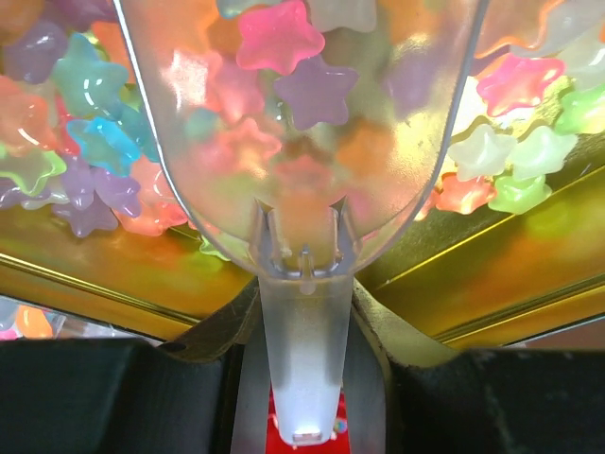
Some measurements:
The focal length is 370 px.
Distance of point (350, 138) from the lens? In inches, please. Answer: 3.2 in
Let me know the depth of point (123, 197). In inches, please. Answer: 5.0 in
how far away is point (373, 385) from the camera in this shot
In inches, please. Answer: 2.7 in
